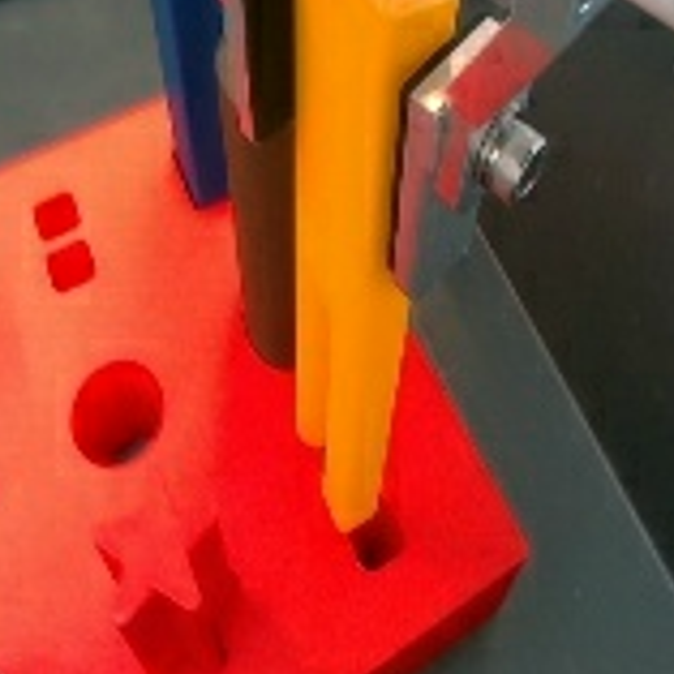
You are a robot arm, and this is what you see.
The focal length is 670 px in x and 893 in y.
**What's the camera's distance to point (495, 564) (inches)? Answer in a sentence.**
Point (495, 564) appears at a camera distance of 9.5 inches.

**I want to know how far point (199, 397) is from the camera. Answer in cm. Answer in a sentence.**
The estimated depth of point (199, 397) from the camera is 26.4 centimeters.

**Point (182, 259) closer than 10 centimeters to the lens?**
nope

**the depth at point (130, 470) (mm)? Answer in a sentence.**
Relative to the camera, point (130, 470) sits at a depth of 250 millimeters.

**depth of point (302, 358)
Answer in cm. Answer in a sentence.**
Point (302, 358) sits 20.6 centimeters from the camera.

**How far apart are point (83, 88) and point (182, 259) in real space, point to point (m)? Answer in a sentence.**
The distance separating point (83, 88) and point (182, 259) is roughly 0.173 meters.

